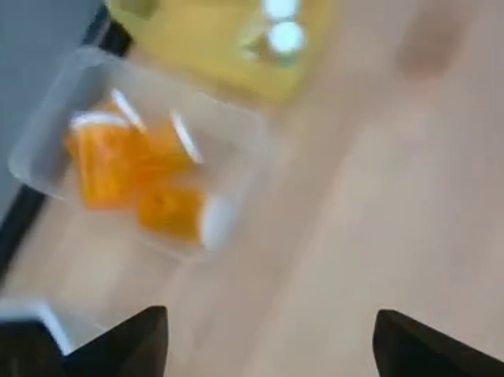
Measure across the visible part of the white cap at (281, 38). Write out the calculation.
Physical size ≈ 3.1 cm
Opposite edges: (268, 38), (303, 38)
Apparent size = 303 - 268 = 35 px
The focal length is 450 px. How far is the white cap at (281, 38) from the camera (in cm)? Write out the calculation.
Depth = focal length × physical size / apparent size = 450 × 3.1 / 35 = 39.9 cm
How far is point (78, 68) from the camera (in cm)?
37.7
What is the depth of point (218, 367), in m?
0.369
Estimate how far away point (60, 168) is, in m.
0.399
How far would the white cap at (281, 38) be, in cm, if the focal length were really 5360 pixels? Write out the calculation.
Depth = focal length × physical size / apparent size = 5360 × 3.1 / 35 = 474.7 cm
